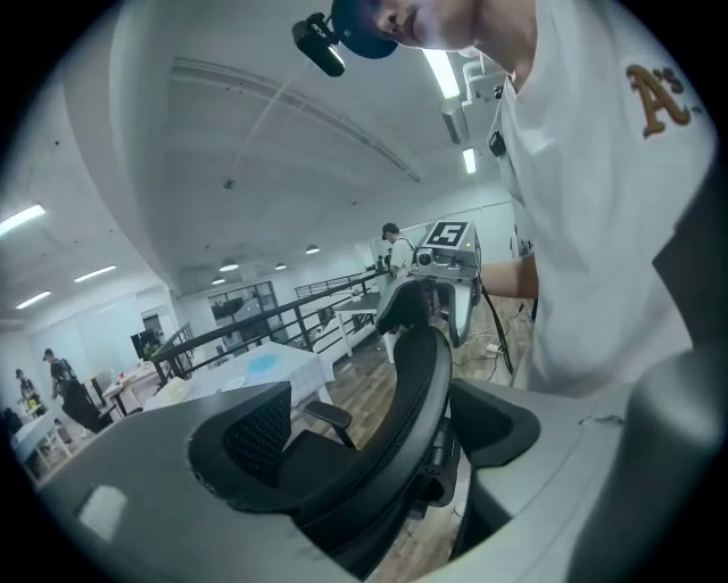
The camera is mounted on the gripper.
<question>Which one is deeper in the image, pixel (424, 159) or pixel (275, 366)?
[A] pixel (275, 366)
[B] pixel (424, 159)</question>
<answer>[B] pixel (424, 159)</answer>
<question>Which one is deeper in the image, pixel (414, 233) or pixel (334, 164)?
[A] pixel (334, 164)
[B] pixel (414, 233)</question>
<answer>[B] pixel (414, 233)</answer>
<question>Which one is deeper in the image, pixel (320, 361) or pixel (432, 158)?
[A] pixel (320, 361)
[B] pixel (432, 158)</question>
<answer>[B] pixel (432, 158)</answer>
<question>What is the depth value of pixel (350, 212)?
[A] 6.04 m
[B] 9.70 m
[C] 15.58 m</question>
<answer>[A] 6.04 m</answer>
<question>How far from pixel (432, 158) is pixel (275, 366)?
[A] 5.02 m
[B] 2.40 m</question>
<answer>[A] 5.02 m</answer>
